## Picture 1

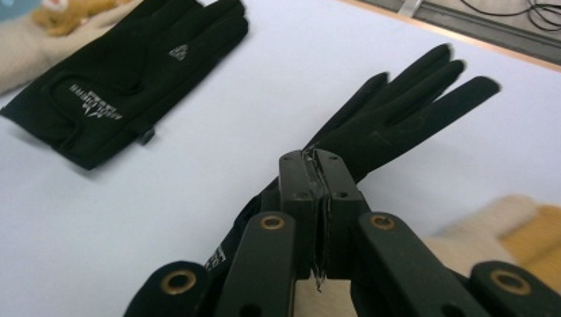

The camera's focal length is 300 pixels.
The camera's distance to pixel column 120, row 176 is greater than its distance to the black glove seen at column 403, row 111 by 5.0 centimetres.
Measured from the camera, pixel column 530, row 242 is 17.5 centimetres away.
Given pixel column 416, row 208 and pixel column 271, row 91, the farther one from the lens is pixel column 271, row 91.
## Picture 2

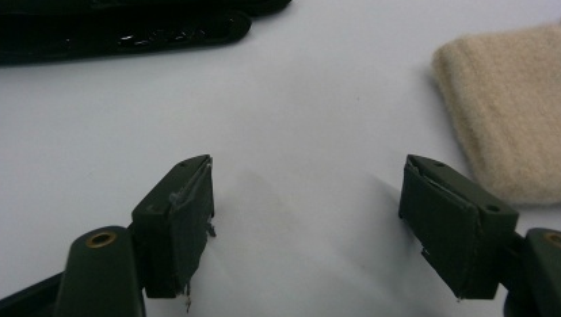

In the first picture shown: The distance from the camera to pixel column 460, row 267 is 16.2 centimetres.
